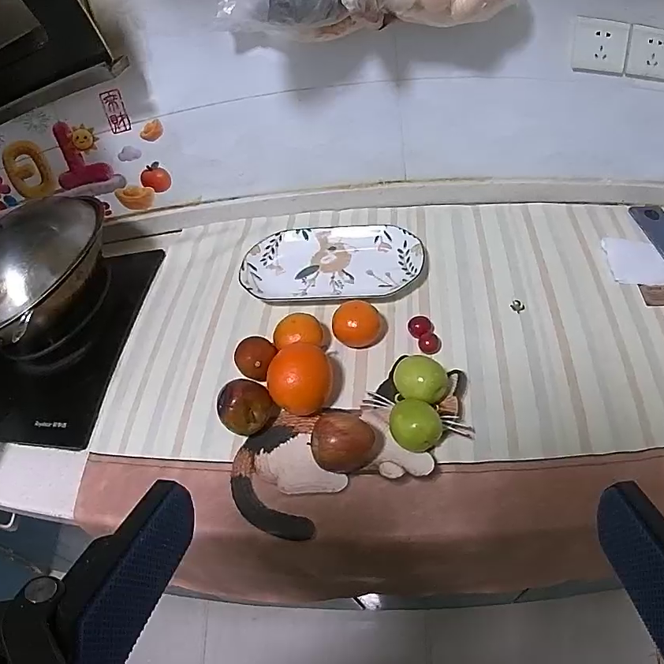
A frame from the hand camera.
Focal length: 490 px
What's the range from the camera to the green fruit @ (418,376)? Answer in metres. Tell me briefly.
From the lens, the green fruit @ (418,376) is about 0.540m away.

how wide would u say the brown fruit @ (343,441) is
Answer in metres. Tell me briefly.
The real width of the brown fruit @ (343,441) is roughly 0.068m.

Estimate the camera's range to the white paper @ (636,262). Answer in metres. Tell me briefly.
The camera is separated from the white paper @ (636,262) by 0.690m.

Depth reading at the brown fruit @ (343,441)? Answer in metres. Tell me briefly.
The depth of the brown fruit @ (343,441) is 0.482m.

